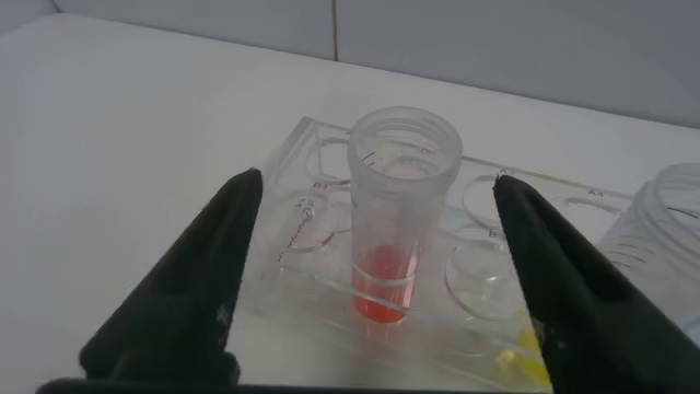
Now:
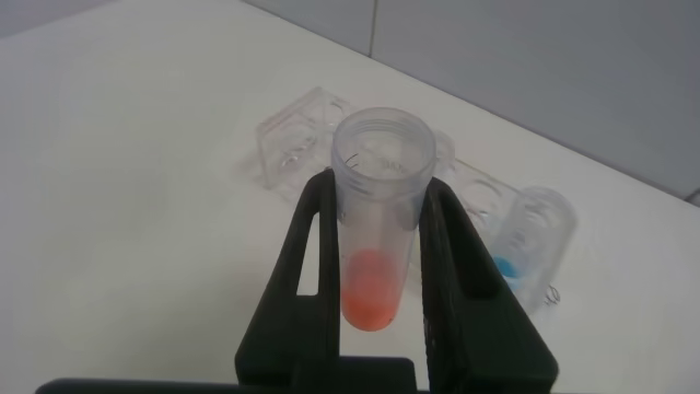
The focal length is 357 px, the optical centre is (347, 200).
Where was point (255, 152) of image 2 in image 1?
hidden
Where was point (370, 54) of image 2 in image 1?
[335, 57]
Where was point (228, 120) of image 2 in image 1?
[159, 201]
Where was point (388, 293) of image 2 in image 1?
moved
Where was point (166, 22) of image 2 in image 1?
[32, 72]
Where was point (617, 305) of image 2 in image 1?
out of view
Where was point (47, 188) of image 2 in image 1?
out of view
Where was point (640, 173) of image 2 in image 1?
out of view
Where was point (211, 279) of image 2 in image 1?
out of view
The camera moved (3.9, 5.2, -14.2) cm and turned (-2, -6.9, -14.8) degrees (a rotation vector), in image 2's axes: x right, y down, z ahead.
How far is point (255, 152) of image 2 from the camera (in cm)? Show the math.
Match in image 1: hidden, so can't triangulate
Depth ≈ 36.7 cm
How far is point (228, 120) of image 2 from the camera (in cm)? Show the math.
Match in image 1: (159, 201)
Lens distortion: small
With the camera's turn undone = (159, 201) rotated by (2, 6.9, 14.8) degrees = (217, 149)
Disparity in y = 149 - 120 = 29 px
Pixels from centre = 149 - 200 = -51 px
Depth = (focal length * move down - pixels from centre * move ahead) / disparity = (357 * 5.2 - (-51) * (-14.2)) / 29 = (1856.4 - 724.2) / 29 = 1132.2 / 29 = 39.0 cm
